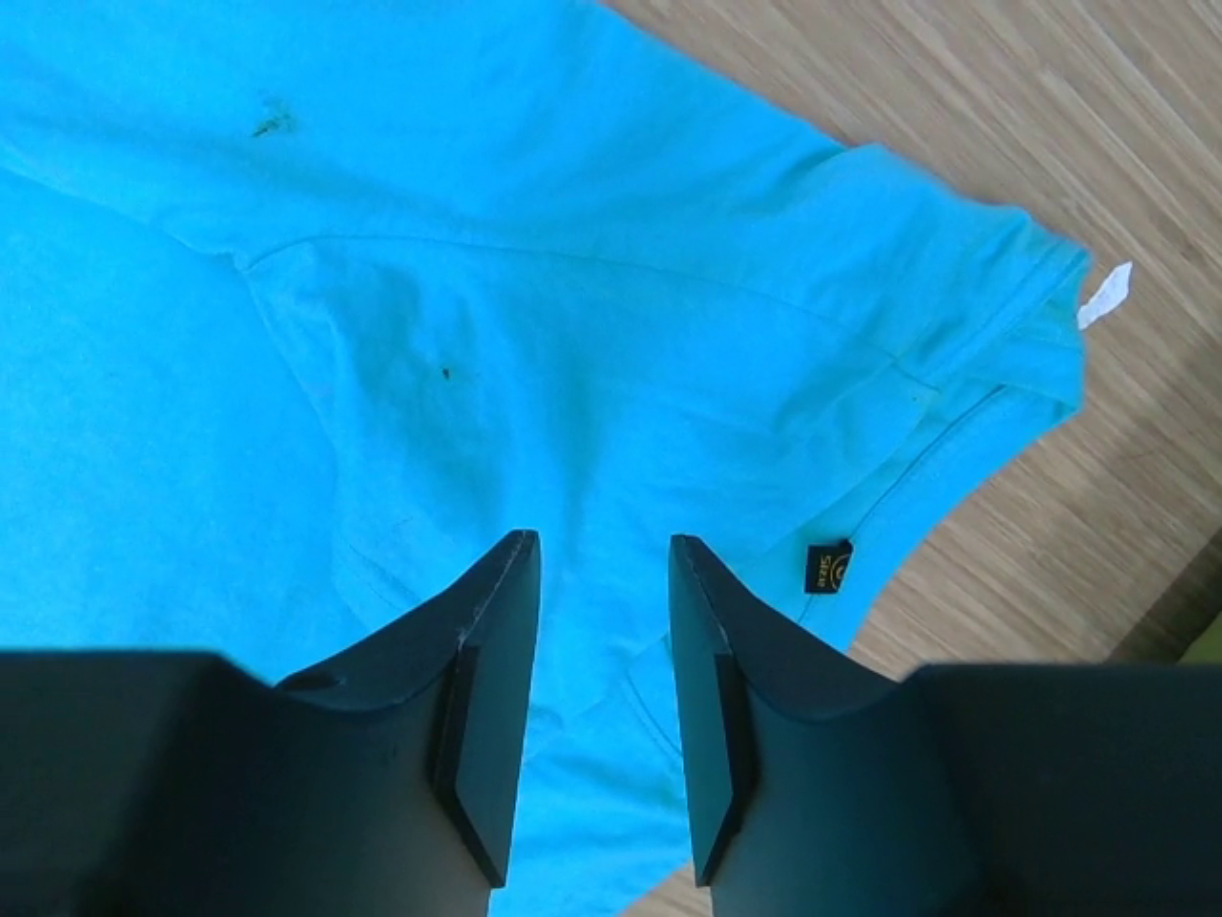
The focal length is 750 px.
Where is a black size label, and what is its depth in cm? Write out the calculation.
Position in the image: (825, 566)
Opposite edges: (827, 592), (830, 542)
Span in pixels = sqrt((830 - 827)^2 + (592 - 542)^2) = 50 px
Real span: about 1.6 cm
Depth = focal length * real span / span in pixels = 750 * 1.6 / 50 = 24.0 cm
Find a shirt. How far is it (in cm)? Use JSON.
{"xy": [480, 230], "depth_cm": 20.8}
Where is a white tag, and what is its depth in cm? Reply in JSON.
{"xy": [1106, 291], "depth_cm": 24.5}
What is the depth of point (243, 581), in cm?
22.8
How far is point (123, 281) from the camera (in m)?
0.204
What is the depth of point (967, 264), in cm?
21.4
